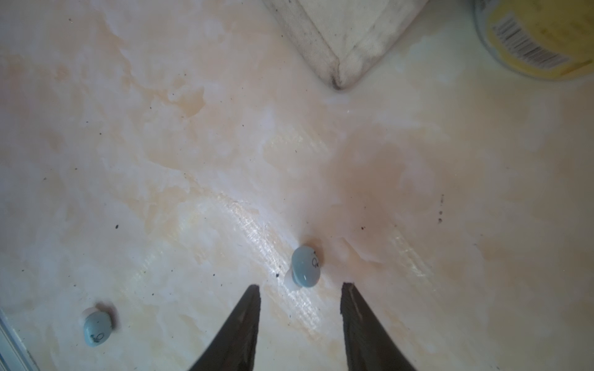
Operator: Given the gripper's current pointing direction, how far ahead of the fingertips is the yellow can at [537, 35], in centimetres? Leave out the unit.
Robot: 3.3
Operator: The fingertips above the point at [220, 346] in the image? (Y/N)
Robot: Y
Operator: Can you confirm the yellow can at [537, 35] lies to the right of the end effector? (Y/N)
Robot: Y
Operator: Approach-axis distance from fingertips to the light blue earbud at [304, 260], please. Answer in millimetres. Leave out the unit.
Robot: 22
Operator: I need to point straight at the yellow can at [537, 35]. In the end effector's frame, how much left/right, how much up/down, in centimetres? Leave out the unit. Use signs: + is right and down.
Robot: (9.2, -9.8)
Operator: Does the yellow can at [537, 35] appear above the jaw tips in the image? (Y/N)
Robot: Y
